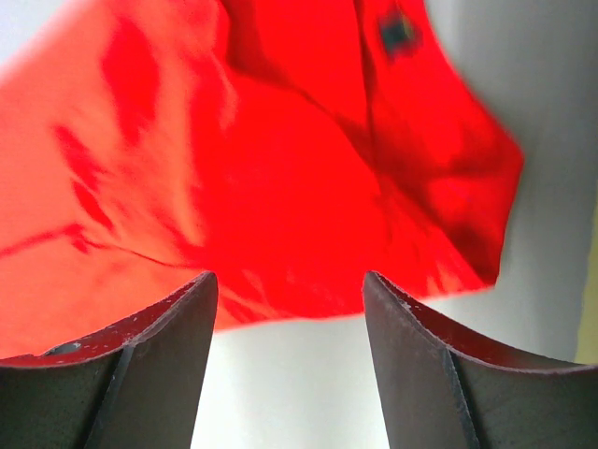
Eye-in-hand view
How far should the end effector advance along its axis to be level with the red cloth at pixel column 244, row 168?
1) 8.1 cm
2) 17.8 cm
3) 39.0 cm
1
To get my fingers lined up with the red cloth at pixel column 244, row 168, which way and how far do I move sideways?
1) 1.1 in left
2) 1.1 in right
1
